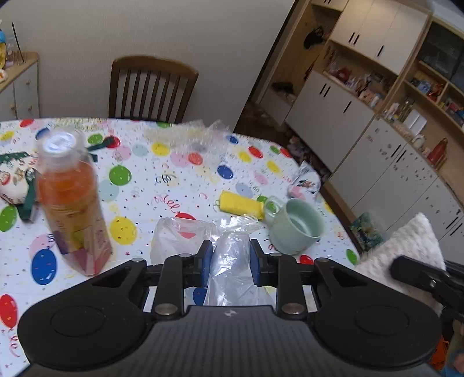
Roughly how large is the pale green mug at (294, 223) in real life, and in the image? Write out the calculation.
True span ~ 9.0 cm
Edge pixels: (289, 199), (301, 251)
Span in the image = sqrt((301 - 289)**2 + (251 - 199)**2) = 53 px
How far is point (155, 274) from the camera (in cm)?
8.7
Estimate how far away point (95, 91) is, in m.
0.86
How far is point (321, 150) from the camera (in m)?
2.13
